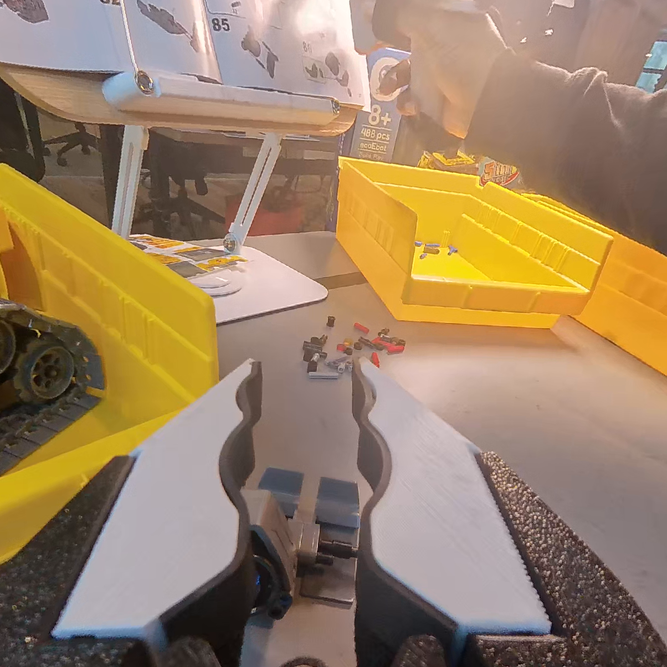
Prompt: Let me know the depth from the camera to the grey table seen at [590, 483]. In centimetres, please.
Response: approximately 28.6 centimetres

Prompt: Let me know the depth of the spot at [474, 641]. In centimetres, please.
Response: approximately 5.6 centimetres

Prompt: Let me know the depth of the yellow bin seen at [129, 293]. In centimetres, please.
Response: approximately 23.6 centimetres

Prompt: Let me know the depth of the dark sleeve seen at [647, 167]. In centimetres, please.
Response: approximately 34.5 centimetres

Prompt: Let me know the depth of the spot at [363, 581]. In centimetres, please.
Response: approximately 7.0 centimetres

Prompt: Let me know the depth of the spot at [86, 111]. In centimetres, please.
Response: approximately 28.5 centimetres

